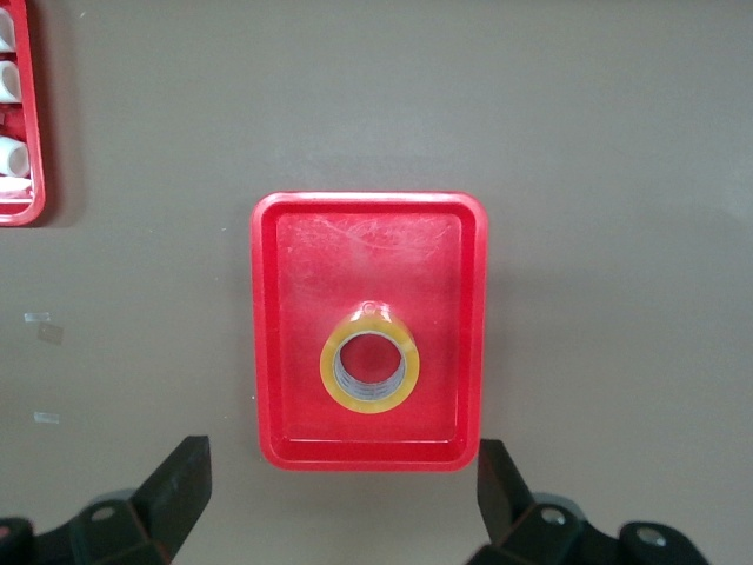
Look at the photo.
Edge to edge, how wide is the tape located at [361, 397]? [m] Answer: Approximately 0.115 meters.
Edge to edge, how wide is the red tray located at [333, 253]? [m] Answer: Approximately 0.263 meters.
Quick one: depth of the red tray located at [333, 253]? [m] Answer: It's roughly 0.542 meters from the lens.
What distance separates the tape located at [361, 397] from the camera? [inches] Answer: About 20.6 inches from the camera.
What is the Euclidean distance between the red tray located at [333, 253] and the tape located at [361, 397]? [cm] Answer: About 17.0 centimeters apart.
